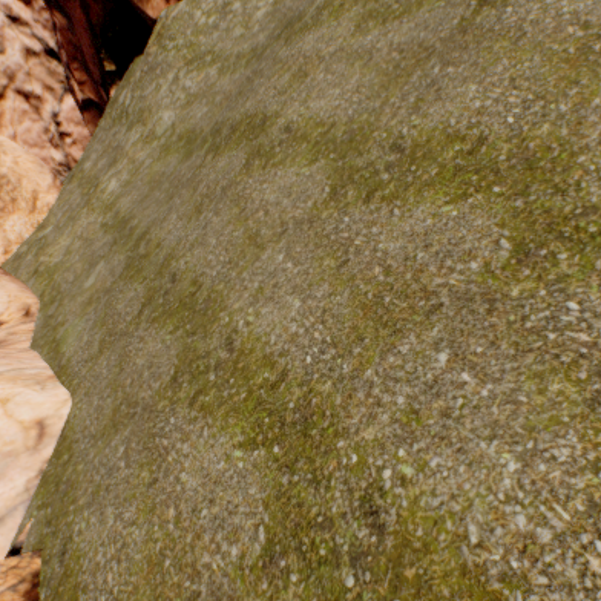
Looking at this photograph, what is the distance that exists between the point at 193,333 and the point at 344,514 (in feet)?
12.3

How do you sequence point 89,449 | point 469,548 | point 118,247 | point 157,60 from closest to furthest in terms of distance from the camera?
1. point 469,548
2. point 89,449
3. point 118,247
4. point 157,60

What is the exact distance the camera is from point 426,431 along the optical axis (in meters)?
3.43

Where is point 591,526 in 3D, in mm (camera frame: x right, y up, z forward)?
(1566, -1221, 2473)

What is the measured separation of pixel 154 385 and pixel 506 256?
15.2 feet

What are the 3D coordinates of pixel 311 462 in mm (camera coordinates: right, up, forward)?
(100, -1349, 3927)

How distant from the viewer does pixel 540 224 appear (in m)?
4.00

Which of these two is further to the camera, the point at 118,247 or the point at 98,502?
the point at 118,247

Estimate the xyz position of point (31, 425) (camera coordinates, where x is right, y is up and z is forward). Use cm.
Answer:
(-459, -218, 837)

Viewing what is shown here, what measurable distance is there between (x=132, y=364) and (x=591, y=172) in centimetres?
635

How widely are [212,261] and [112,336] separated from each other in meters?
2.99

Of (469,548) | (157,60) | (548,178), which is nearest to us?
(469,548)

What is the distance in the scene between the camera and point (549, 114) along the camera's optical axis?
4.71 m

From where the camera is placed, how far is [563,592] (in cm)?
236

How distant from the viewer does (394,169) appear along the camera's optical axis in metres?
5.90

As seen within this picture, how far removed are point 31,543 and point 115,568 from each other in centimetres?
262

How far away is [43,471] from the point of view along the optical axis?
7.71 metres

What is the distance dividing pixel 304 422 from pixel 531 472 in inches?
78.2

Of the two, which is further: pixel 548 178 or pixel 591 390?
pixel 548 178

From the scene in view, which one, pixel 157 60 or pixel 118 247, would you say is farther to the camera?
pixel 157 60

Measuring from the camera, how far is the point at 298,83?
9.64 meters

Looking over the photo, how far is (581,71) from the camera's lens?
4757 mm

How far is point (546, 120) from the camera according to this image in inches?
185
